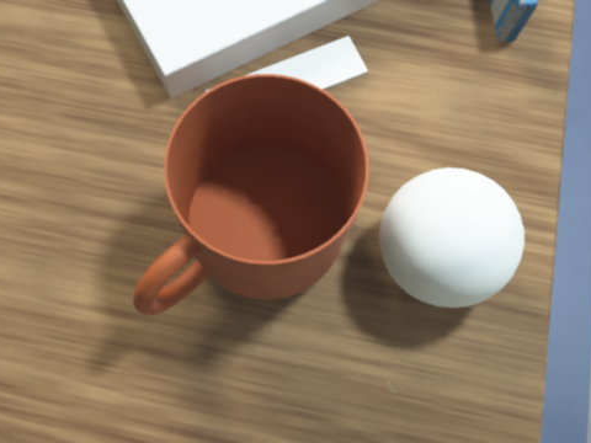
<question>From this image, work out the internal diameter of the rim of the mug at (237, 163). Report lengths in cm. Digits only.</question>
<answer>8.4</answer>
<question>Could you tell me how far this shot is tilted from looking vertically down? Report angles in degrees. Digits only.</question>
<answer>18</answer>
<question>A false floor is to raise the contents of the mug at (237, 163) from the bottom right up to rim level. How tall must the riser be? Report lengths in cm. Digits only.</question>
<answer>7.7</answer>
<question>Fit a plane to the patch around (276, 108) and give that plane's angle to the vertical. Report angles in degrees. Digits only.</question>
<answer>0</answer>
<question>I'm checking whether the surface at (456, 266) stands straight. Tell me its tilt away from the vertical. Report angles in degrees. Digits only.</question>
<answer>52</answer>
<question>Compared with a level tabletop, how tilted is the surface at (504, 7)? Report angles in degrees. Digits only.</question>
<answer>90</answer>
